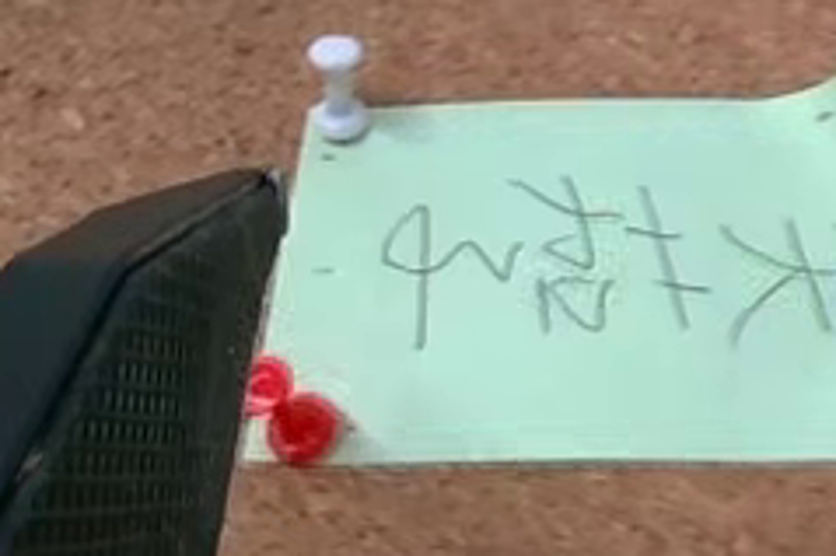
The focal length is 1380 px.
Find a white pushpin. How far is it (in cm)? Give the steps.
Position in the image: (337, 117)
Endpoints: (336, 35), (342, 140)
Apparent span = √((342 - 336)² + (140 - 35)²) = 105 px
True span ≈ 1.4 cm
Distance from the camera = focal length × true span / apparent span = 1380 × 1.4 / 105 = 18.4 cm
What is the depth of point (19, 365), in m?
0.07
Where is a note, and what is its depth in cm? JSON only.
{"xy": [515, 278], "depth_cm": 16.5}
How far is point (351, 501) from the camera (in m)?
0.15
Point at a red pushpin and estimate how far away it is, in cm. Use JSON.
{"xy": [306, 424], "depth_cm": 15.0}
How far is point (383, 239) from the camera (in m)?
0.17
